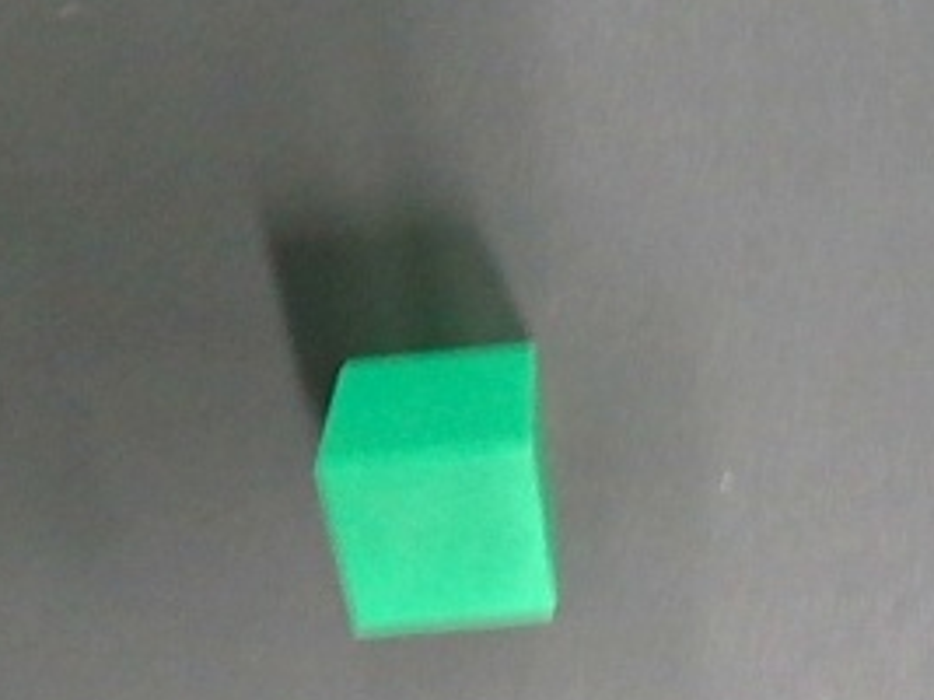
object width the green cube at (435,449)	0.037 m
